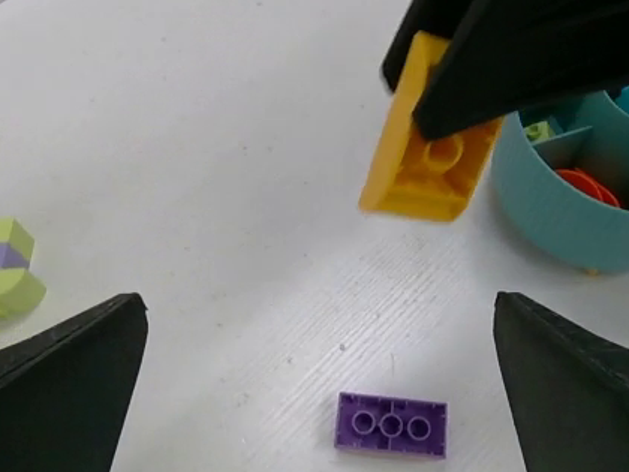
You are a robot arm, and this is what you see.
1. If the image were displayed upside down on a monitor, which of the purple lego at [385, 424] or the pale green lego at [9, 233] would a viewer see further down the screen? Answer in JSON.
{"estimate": "the pale green lego"}
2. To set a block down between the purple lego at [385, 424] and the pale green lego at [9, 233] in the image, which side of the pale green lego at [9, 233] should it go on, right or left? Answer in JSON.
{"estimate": "right"}
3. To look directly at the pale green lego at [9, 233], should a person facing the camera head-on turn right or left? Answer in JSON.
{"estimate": "right"}
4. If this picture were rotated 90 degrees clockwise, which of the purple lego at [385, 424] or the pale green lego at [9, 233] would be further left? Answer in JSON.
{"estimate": "the purple lego"}
